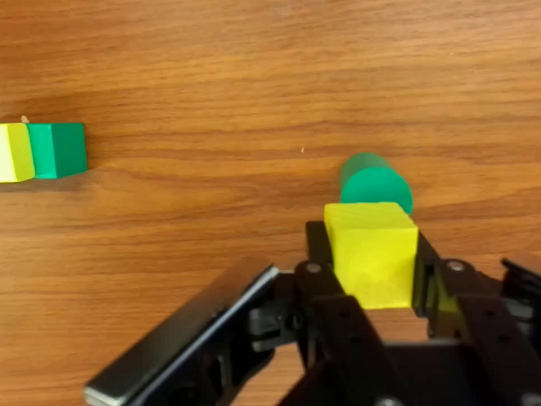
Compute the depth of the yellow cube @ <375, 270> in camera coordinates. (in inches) ~5.7 inches.
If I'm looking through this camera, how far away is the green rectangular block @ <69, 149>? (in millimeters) ~239 millimeters.
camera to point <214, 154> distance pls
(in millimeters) ~245 millimeters.
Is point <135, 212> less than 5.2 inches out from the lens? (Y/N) N.
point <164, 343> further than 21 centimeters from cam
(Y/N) N.
